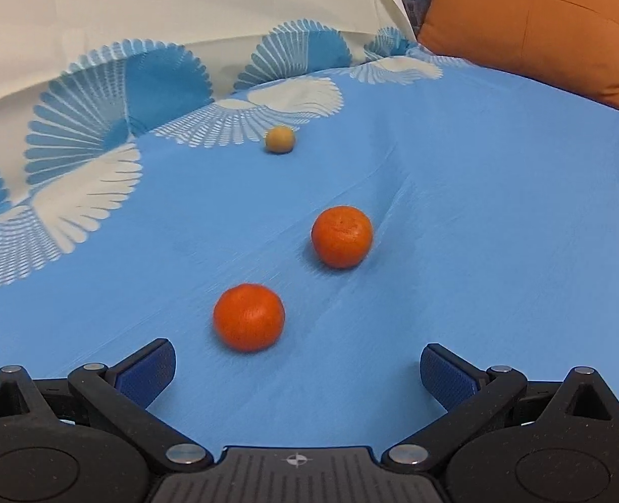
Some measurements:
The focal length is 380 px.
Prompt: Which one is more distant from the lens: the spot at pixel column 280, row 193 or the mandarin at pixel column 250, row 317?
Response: the spot at pixel column 280, row 193

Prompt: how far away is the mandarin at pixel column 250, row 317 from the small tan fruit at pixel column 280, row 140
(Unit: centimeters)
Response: roughly 20.9 centimeters

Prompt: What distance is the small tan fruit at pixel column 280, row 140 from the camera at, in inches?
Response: roughly 13.1 inches

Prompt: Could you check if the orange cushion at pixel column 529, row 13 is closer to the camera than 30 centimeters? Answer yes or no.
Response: no

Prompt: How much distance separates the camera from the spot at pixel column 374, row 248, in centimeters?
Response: roughly 22.9 centimeters

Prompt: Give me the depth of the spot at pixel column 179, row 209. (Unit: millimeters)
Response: roughly 274 millimeters

